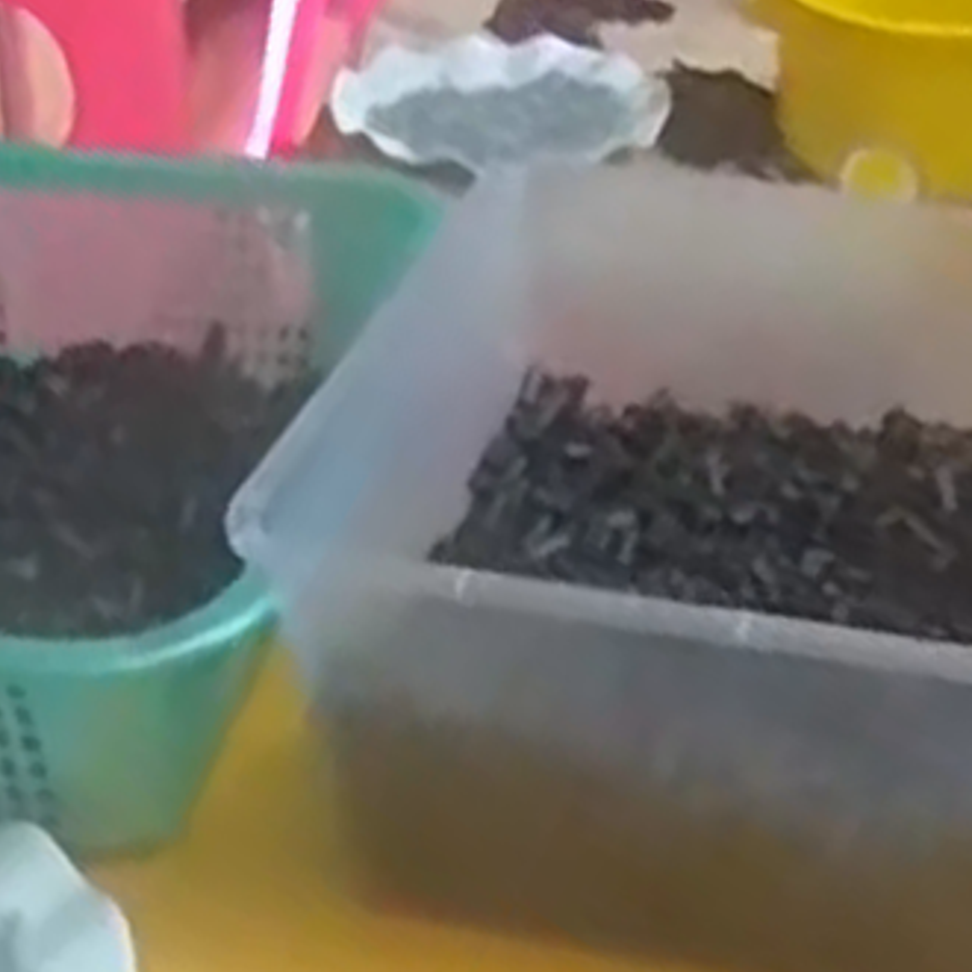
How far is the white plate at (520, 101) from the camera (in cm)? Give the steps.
Endpoints: (331, 116), (665, 84)
Actual size ≈ 19.1 cm
Apparent size = √((665 − 331)² + (116 − 84)²) = 336 px
Focal length ≈ 2200 px
Distance = focal length × actual size ÷ apparent size = 2200 × 19.1 ÷ 336 = 125.1 cm
